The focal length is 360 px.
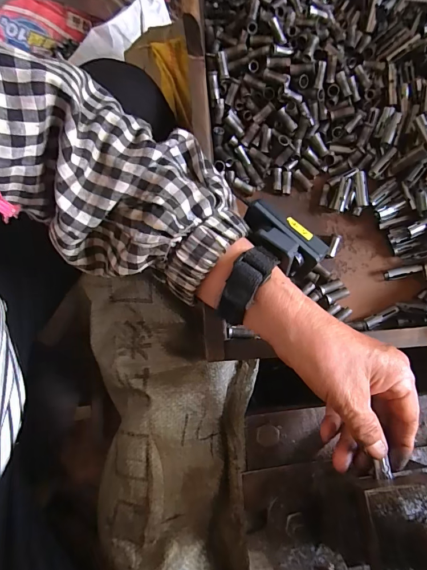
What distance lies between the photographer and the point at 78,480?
2.316ft

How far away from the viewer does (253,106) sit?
15.04 inches

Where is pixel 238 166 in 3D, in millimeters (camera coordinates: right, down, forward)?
(31, -126, 391)

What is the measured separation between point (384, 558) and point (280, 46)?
434 millimetres

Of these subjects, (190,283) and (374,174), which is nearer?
(190,283)

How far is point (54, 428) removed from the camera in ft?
1.957

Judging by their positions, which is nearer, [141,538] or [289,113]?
[141,538]

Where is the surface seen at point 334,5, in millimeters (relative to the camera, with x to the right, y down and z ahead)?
(142, -316, 398)

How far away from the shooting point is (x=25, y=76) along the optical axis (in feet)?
0.739

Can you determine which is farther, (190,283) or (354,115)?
(354,115)

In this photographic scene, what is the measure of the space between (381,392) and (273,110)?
0.961ft

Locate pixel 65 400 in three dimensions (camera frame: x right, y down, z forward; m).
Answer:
(-0.232, 0.190, 0.626)

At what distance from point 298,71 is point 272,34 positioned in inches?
1.75

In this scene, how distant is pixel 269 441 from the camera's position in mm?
310

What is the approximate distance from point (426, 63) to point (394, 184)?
0.425ft

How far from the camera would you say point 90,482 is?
703mm

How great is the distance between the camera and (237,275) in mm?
246

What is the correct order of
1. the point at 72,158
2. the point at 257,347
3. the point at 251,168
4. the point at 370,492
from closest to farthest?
1. the point at 370,492
2. the point at 72,158
3. the point at 257,347
4. the point at 251,168

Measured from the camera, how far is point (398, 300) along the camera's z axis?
0.352 meters

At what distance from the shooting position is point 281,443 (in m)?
0.312

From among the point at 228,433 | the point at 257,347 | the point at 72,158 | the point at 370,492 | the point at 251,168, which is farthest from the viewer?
the point at 251,168

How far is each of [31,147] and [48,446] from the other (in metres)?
0.491

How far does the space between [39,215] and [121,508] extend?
10.79 inches
